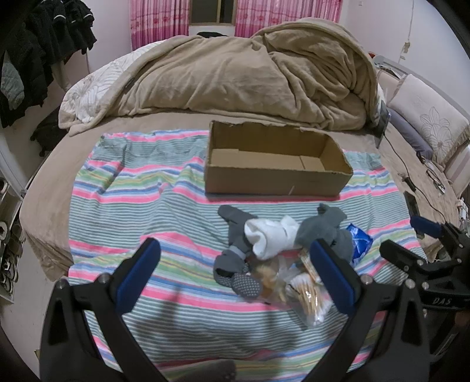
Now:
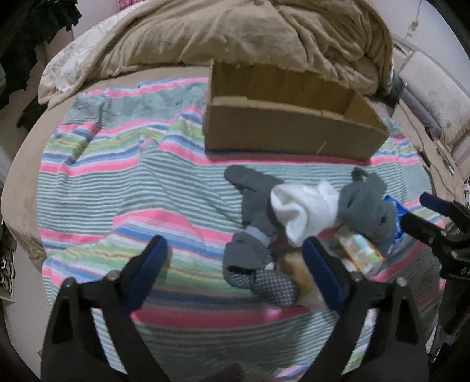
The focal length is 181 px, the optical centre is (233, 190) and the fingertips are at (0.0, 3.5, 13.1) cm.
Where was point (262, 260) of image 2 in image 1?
[239, 268]
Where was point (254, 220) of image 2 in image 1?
[235, 241]
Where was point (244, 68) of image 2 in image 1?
[236, 127]
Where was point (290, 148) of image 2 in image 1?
[266, 192]
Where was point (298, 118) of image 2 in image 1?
[269, 172]
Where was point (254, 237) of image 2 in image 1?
[234, 252]
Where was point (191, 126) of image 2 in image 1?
[196, 174]
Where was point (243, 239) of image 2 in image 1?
[227, 253]
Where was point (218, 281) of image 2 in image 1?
[210, 280]
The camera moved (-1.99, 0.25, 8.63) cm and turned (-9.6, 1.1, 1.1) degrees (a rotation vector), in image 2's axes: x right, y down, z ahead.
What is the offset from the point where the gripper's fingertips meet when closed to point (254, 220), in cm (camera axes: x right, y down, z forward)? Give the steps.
In image 1: (235, 241)
Lens distortion: small
With the camera's turn undone = (235, 241) rotated by (9.6, -1.1, -1.1) degrees = (232, 209)
Shift in x = 232 - 254 = -22 px
Pixels from centre = 232 - 233 = -1 px
Depth = (focal length * move right - pixels from centre * move ahead) / shift = (181 * (-1.99) - (-1) * 8.63) / (-22) = (-360.19 - (-8.63)) / (-22) = -351.56 / (-22) = 16.0 cm
Right of the camera = (x - centre x) * depth / focal length = (254 - 233) * 16.0 / 181 = 1.9 cm
Down from the camera = (y - centre y) * depth / focal length = (220 - 190) * 16.0 / 181 = 2.7 cm
From the fingertips = (right, down, depth) - fingertips = (1.9, 2.7, 16.0) - (0.0, 3.5, 13.1) = (1.9, -0.8, 2.9) cm
If I closed now, would that point be between the fingertips? no
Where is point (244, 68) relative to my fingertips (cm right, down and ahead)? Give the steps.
In image 1: (236, 127)
Lens distortion: too large to triangulate
Estimated depth: about 21.8 cm
Right of the camera: about 1.6 cm
Down from the camera: about -17.5 cm
From the fingertips = (right, down, depth) - fingertips = (1.6, -17.5, 21.8) - (0.0, 3.5, 13.1) = (1.6, -21.0, 8.7) cm
If I closed now, would that point be between the fingertips? no
